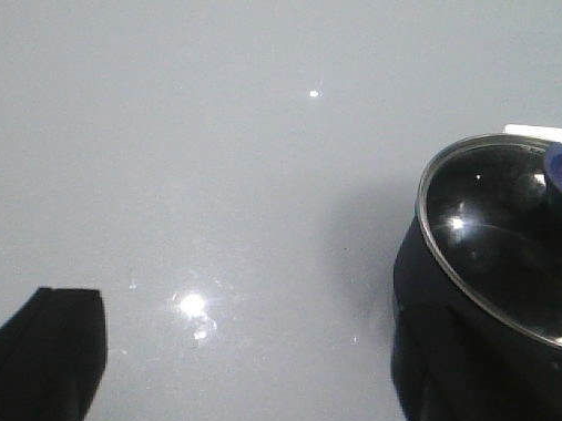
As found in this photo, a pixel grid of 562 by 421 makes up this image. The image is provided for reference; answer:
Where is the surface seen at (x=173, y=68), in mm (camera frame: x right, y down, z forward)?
(-113, -150, 566)

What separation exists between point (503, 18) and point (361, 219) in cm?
40.7

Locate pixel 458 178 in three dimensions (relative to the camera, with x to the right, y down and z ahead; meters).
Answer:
(0.120, -0.021, 0.375)

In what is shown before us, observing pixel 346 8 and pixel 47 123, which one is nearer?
pixel 47 123

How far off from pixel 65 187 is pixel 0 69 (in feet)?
0.594

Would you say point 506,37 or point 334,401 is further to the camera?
point 506,37

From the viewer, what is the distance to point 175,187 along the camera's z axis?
0.460m

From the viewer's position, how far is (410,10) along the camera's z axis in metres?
0.693

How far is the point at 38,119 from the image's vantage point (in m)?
0.494

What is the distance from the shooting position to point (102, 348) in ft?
0.337

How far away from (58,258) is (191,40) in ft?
1.013

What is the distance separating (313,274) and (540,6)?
1.790 ft

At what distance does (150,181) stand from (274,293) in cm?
14.9

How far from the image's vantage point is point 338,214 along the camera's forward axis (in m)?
0.461

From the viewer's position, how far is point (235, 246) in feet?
1.405

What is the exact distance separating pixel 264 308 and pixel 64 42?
1.235 feet

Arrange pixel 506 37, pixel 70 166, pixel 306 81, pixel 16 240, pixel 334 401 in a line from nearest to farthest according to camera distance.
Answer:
pixel 334 401 < pixel 16 240 < pixel 70 166 < pixel 306 81 < pixel 506 37

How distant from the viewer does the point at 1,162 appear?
17.92 inches

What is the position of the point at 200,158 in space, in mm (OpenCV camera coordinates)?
(-73, -46, 485)

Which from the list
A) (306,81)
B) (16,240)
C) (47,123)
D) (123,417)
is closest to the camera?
(123,417)

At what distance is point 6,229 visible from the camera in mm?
411

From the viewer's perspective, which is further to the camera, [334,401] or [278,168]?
[278,168]

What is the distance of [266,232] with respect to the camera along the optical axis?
1.448 ft
